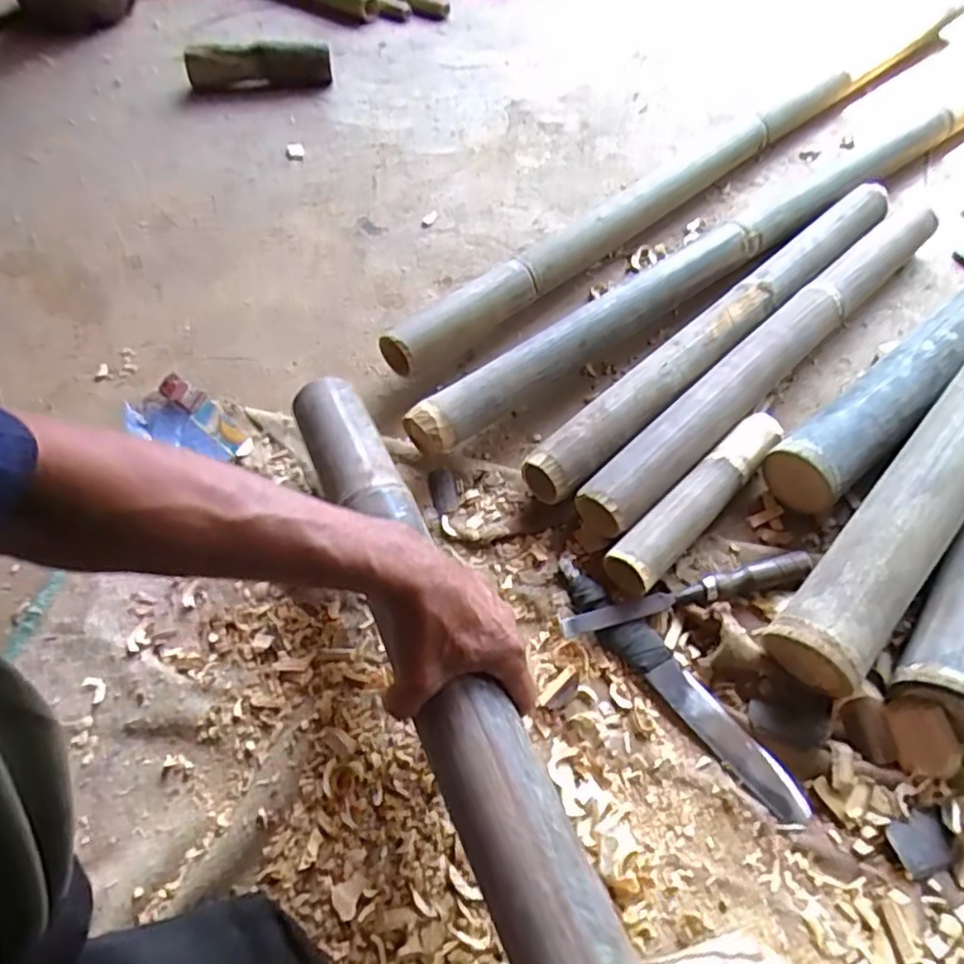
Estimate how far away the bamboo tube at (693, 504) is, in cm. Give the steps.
Endpoints: (614, 584), (777, 420)
Physical size ≈ 22.7 cm
Size in the image = √((777 − 614)² + (584 − 420)²) = 231 px
Focal length ≈ 660 px
Depth = focal length × physical size / size in the image = 660 × 22.7 / 231 = 64.9 cm
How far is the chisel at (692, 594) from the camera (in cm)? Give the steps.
Endpoints: (561, 625), (817, 561)
Physical size ≈ 24.1 cm
Size in the image = √((817 − 561)² + (625 − 561)²) = 264 px
Depth = focal length × physical size / size in the image = 660 × 24.1 / 264 = 60.3 cm
